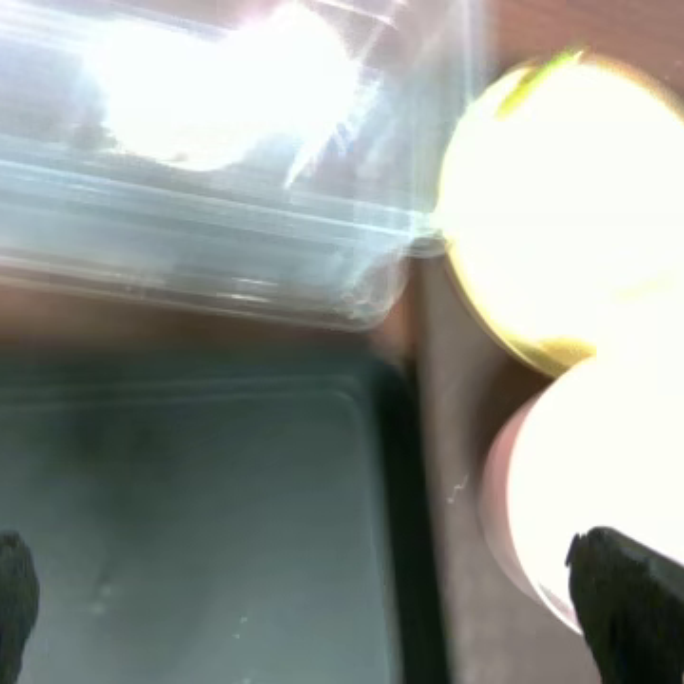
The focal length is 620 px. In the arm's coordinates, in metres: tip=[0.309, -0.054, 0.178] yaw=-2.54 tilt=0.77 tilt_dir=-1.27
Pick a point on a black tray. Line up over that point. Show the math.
Black tray: at (202, 481)
Where the gripper would land: (174, 529)
Error right in the image ≈ 0.011 m
Error up in the image ≈ 0.020 m
Image right, in the arm's axes = (cos(yaw), sin(yaw)) = (cos(-2.54), sin(-2.54)) = (-0.824, -0.566)
Image up, in the arm's axes = (-sin(yaw), cos(yaw)) = (0.566, -0.824)
Move = error right × image right + error up × image up = 0.011 × (-0.824, -0.566) + 0.020 × (0.566, -0.824) = (0.002, -0.023) m
New position = tip + move = (0.309, -0.054) + (0.002, -0.023) = (0.311, -0.077) m
Length of the move = √(0.002² + (-0.023)²) = 0.023 m
Lined up before moving (within 0.02 m)? 0.023 ≥ 0.02, so no
